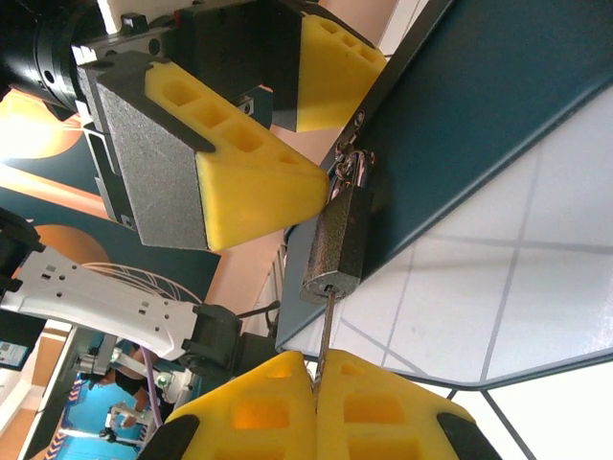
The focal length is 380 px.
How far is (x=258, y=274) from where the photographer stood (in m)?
0.840

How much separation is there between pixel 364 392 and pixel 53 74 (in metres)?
0.193

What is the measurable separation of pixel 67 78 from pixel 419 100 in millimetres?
153

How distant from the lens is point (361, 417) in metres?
0.072

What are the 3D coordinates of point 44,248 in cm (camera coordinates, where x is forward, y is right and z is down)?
(40.8, -28.5, 1.6)

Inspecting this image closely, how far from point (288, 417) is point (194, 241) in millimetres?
73

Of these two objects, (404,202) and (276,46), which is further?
(276,46)

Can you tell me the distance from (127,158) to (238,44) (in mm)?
89

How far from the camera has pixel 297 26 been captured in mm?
176

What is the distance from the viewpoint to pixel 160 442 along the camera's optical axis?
0.190 feet

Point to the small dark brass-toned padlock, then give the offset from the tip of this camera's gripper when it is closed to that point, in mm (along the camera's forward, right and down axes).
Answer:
[337,244], offset (10, 6, -31)

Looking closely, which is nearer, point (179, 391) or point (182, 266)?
point (182, 266)

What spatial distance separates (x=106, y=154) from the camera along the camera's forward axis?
0.127 meters

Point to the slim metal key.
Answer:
[328,324]

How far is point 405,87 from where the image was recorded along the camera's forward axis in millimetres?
120

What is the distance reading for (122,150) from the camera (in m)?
0.113

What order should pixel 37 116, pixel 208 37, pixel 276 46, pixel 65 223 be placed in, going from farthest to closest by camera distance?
pixel 65 223 > pixel 37 116 > pixel 276 46 > pixel 208 37

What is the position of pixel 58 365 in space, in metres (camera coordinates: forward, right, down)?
(0.897, -0.592, 0.315)

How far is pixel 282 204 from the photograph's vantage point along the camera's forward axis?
11.5 centimetres
